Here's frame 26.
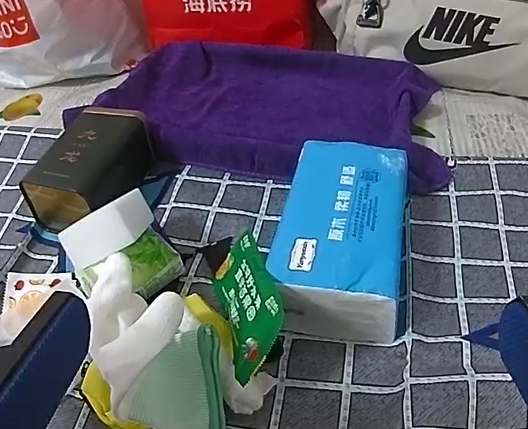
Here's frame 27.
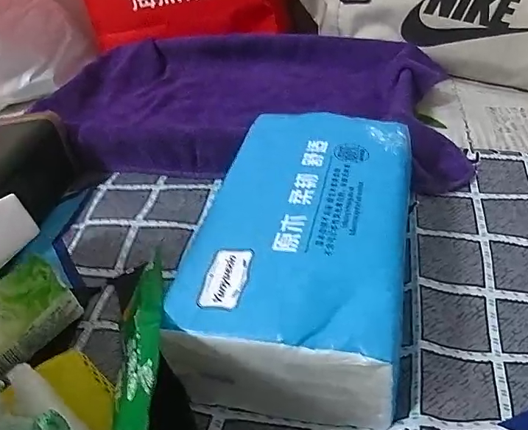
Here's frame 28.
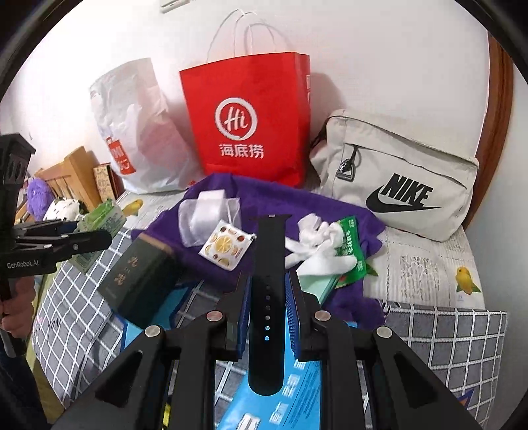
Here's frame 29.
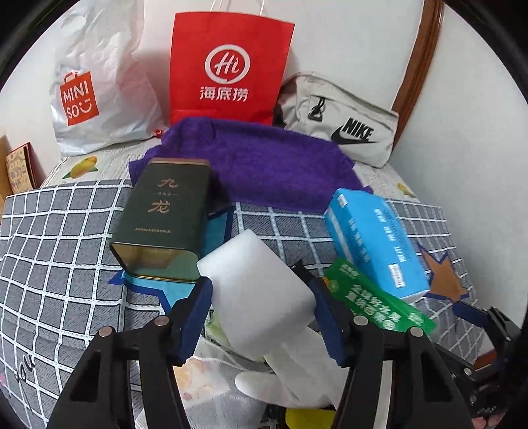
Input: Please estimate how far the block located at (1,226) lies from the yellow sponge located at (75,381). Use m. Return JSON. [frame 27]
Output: {"value_m": 0.100}
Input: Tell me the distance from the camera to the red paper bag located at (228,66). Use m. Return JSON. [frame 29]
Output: {"value_m": 0.289}
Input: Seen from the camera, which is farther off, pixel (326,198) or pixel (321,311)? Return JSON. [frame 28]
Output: {"value": "pixel (326,198)"}
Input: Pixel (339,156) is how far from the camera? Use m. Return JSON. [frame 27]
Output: {"value_m": 0.214}
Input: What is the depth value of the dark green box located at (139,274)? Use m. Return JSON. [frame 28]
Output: {"value_m": 0.221}
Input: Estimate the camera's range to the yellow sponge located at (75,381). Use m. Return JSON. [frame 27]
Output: {"value_m": 0.170}
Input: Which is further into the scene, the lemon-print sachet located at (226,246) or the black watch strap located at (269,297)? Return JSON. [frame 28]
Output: {"value": "lemon-print sachet"}
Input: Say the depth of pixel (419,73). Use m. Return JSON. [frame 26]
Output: {"value_m": 0.537}
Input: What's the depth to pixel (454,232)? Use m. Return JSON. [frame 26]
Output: {"value_m": 0.387}
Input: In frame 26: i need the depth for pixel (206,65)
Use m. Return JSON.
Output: {"value_m": 0.617}
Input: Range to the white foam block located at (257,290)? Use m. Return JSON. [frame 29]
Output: {"value_m": 0.111}
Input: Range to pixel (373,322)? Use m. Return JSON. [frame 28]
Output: {"value_m": 0.207}
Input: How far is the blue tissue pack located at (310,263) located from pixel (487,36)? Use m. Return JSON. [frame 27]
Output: {"value_m": 0.353}
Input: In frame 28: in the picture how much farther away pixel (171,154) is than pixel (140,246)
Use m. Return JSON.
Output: {"value_m": 0.140}
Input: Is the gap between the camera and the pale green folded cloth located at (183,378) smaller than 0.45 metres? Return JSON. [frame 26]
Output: {"value": true}
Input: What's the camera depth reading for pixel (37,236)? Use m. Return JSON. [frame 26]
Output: {"value_m": 0.428}
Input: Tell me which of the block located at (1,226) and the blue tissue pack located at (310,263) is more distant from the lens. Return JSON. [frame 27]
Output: {"value": "block"}
